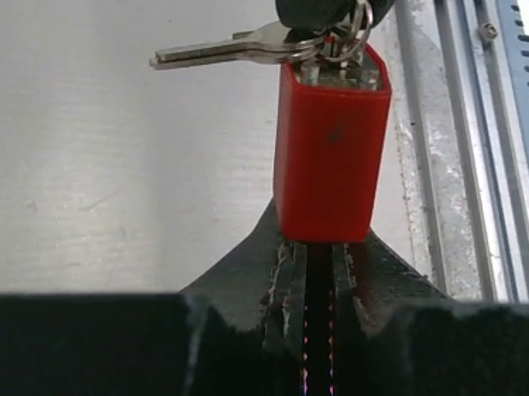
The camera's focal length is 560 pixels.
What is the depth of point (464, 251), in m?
0.294
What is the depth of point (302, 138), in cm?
9.3
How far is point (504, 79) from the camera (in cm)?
34.2
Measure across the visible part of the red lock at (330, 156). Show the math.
Actual span ≈ 3.2 cm
Opposite edges: (324, 241), (337, 64)
Apparent span = √((337 - 324)² + (241 - 64)²) = 177 px
